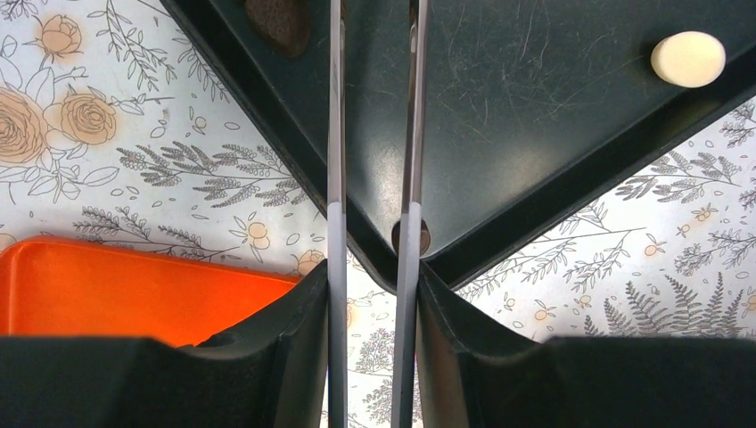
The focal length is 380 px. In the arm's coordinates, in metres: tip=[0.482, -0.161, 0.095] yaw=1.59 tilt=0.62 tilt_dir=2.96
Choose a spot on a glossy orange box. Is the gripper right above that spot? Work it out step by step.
Glossy orange box: at (82, 289)
Where the gripper would land: (356, 214)
Error right in the picture ≈ -0.161 m
Error up in the picture ≈ -0.043 m
Picture right, in the arm's axes = (cos(yaw), sin(yaw)) = (cos(1.59), sin(1.59)) = (-0.019, 1.000)
Picture up, in the arm's axes = (-sin(yaw), cos(yaw)) = (-1.000, -0.019)
Move = error right · picture right + error up · picture up = -0.161 · (-0.019, 1.000) + (-0.043) · (-1.000, -0.019) = (0.046, -0.160) m
Target = tip + move = (0.482, -0.161) + (0.046, -0.160) = (0.528, -0.321) m
Length of the move = √(0.046² + (-0.160)²) = 0.166 m
Lined up (within 0.02 m)? 0.166 ≥ 0.02, so no
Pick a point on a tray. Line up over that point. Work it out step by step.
Tray: at (554, 113)
Where the gripper would land: (356, 214)
Error right in the picture ≈ 0.119 m
Error up in the picture ≈ 0.059 m
Picture right, in the arm's axes = (cos(yaw), sin(yaw)) = (cos(1.59), sin(1.59)) = (-0.019, 1.000)
Picture up, in the arm's axes = (-sin(yaw), cos(yaw)) = (-1.000, -0.019)
Move = error right · picture right + error up · picture up = 0.119 · (-0.019, 1.000) + 0.059 · (-1.000, -0.019) = (-0.061, 0.118) m
Target = tip + move = (0.482, -0.161) + (-0.061, 0.118) = (0.421, -0.043) m
Length of the move = √((-0.061)² + 0.118²) = 0.133 m
Already lined up (within 0.02 m)? 0.133 ≥ 0.02, so no
